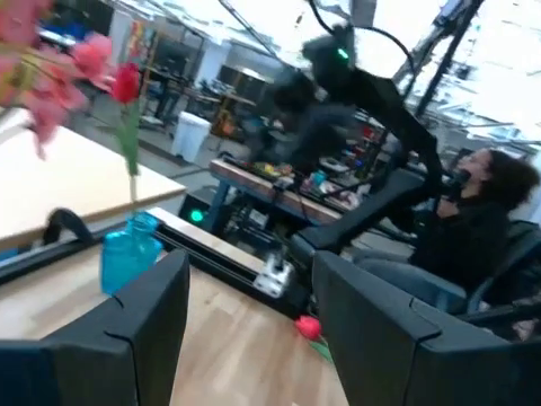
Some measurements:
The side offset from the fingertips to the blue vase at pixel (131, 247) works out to 14.3 centimetres to the left.
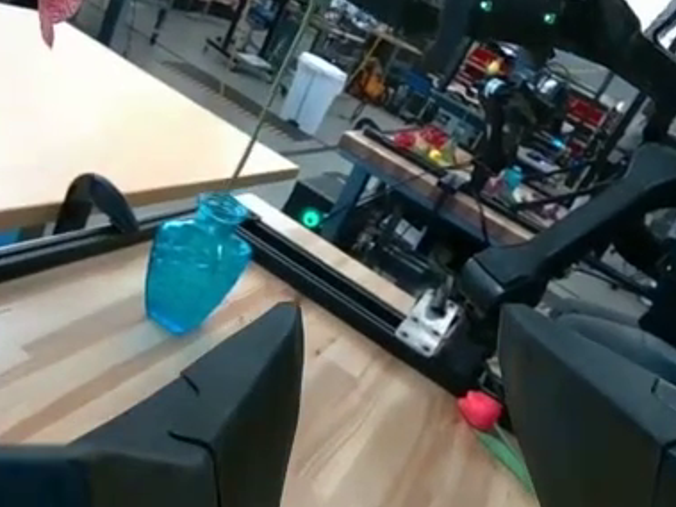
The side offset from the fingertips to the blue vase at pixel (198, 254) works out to 14.7 centimetres to the left.
